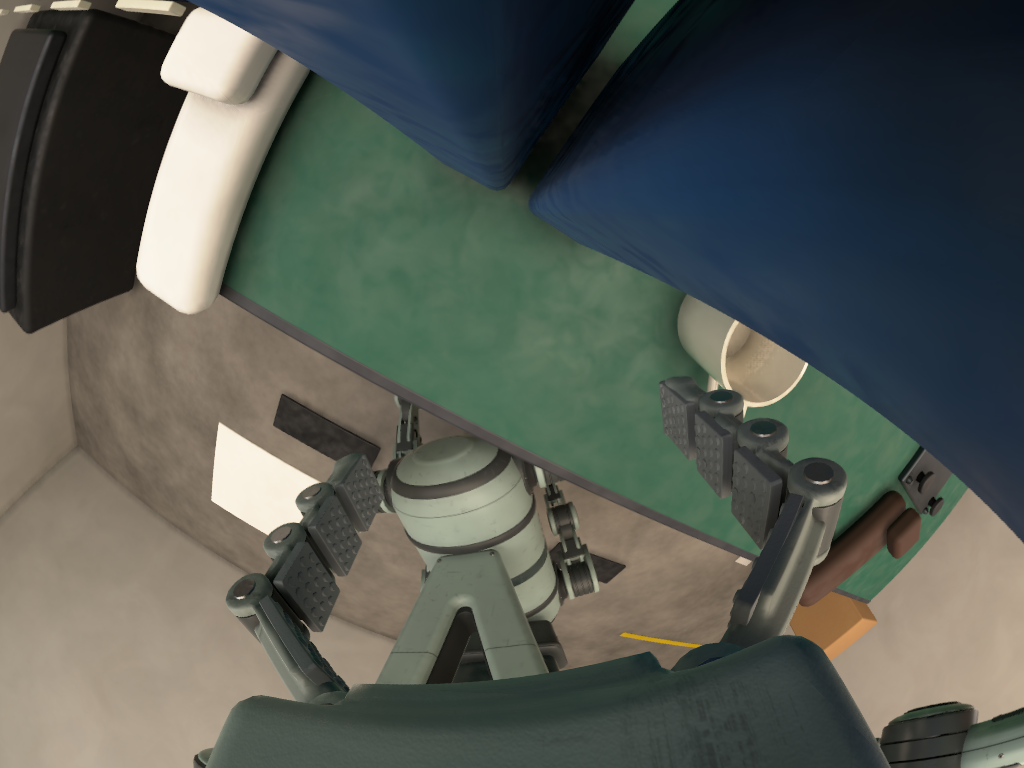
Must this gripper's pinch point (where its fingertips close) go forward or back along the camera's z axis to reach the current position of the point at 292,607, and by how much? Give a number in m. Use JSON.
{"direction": "back", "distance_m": 0.064}

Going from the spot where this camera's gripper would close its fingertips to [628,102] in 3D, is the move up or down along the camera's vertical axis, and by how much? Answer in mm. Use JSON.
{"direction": "up", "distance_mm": 87}

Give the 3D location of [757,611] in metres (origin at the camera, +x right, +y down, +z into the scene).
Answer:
(0.042, 0.039, 0.050)

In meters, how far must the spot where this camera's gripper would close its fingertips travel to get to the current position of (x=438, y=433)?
1.16

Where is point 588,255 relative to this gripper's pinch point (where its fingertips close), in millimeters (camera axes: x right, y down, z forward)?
(66, -135, 178)

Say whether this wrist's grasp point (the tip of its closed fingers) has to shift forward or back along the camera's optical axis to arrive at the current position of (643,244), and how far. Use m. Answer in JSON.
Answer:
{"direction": "back", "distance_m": 0.059}

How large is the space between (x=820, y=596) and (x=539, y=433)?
65.9 centimetres

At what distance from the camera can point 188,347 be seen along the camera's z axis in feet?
3.67

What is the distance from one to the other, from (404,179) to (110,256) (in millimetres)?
1399

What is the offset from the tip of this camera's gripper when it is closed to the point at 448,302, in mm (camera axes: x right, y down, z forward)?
(-57, -95, 194)

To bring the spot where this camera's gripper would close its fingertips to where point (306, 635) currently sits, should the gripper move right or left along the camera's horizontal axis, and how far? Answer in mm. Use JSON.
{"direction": "left", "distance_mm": 59}

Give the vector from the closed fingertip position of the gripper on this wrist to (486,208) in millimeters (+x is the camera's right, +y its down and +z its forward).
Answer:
(-22, -170, 160)

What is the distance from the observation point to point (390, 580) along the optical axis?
1.60 meters

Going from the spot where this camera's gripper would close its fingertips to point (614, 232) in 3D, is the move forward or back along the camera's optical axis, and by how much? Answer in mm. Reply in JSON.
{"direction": "back", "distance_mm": 44}

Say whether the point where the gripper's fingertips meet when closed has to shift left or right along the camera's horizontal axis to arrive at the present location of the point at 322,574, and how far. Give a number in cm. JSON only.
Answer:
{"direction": "left", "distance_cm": 5.7}

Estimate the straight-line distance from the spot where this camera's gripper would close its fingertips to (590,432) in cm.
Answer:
26.6

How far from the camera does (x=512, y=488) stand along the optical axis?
0.65 meters

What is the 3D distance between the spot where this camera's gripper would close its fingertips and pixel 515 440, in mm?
257

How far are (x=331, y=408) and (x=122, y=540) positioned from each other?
64.03 inches

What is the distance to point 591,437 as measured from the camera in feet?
1.32
